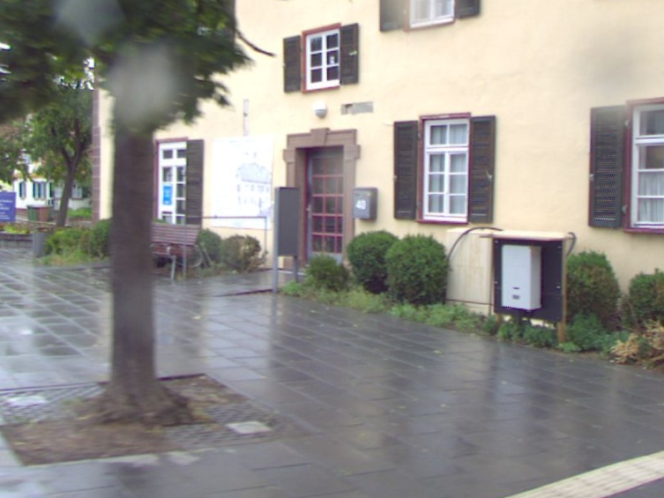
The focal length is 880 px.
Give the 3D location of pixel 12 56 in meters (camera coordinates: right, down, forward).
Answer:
(-1.77, -1.02, 4.71)

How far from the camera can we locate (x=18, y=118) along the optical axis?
5.01 metres

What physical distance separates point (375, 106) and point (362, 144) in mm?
651

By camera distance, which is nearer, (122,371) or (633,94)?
(122,371)

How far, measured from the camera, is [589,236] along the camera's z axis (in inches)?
466

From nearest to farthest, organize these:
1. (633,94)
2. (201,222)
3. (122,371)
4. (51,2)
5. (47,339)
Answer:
(51,2), (122,371), (47,339), (633,94), (201,222)

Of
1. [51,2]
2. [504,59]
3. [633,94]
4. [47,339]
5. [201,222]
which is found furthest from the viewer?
[201,222]

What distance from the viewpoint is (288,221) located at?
13.6 m

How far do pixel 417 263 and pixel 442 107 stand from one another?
2.50m

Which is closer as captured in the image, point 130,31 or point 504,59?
point 130,31

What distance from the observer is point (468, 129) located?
43.8 feet

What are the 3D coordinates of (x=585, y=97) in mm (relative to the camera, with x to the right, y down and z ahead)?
(3293, -1921, 11791)

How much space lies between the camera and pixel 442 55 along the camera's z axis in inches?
531

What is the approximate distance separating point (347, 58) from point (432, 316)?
17.8ft

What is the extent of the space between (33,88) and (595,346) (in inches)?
283

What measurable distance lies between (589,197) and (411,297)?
9.10 ft

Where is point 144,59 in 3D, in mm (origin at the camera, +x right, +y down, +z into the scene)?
(-1129, -1093, 5150)

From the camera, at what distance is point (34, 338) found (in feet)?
29.3

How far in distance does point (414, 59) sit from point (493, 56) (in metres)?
1.50

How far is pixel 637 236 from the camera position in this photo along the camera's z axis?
1133cm

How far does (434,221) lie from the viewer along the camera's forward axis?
13728 mm

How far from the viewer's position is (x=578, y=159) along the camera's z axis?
38.9 feet
